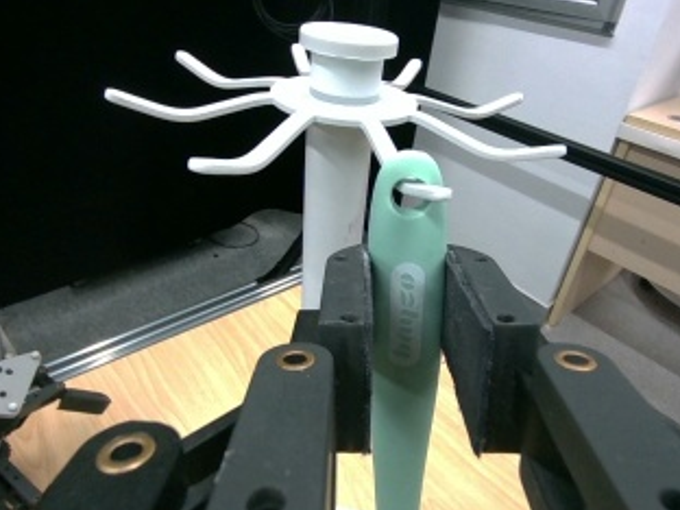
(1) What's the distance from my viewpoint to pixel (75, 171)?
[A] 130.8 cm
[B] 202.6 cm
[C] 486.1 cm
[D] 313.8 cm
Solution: A
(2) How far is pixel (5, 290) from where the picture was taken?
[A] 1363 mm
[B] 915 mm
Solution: A
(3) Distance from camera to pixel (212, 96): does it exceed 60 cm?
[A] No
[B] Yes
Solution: B
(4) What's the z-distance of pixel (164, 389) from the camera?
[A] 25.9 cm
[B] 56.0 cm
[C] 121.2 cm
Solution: B
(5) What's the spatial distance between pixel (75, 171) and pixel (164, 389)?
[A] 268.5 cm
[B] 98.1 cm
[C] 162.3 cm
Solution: B
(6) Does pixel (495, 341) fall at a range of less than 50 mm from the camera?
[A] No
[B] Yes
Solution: A
